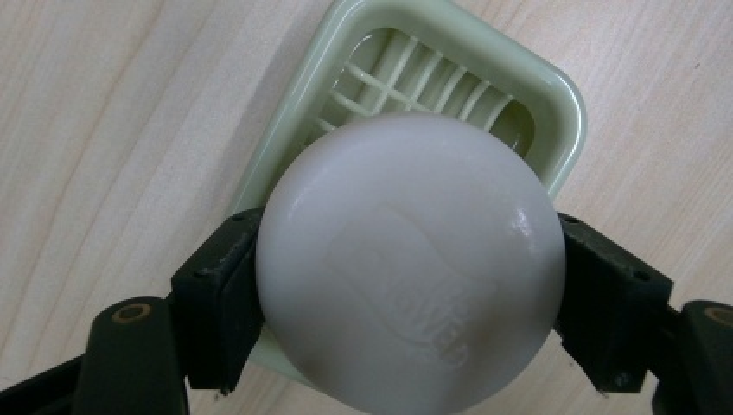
Does the spot at pixel (308, 336) sit beyond the 1 inch mark from the camera? Answer yes or no. yes
Depth of the pale green plastic soap dish located at (554, 113) from the viewer, in inches? Just the number. 4.4
Which is more close to camera, the spot at pixel (723, 197) or the spot at pixel (329, 358)? spot at pixel (329, 358)
How far do you reckon the pale green plastic soap dish located at (554, 113) is from the spot at pixel (723, 197), in inches? Just the number. 3.9
How far is the spot at pixel (239, 35) from where the picture was taken, in inches? Just the number. 5.1
Seen from the camera, which is farther off, the spot at pixel (467, 293) or the spot at pixel (647, 99)? spot at pixel (647, 99)
Please give distance of the spot at pixel (441, 391) from the spot at pixel (647, 99). Measure in inches. Just the number. 5.4
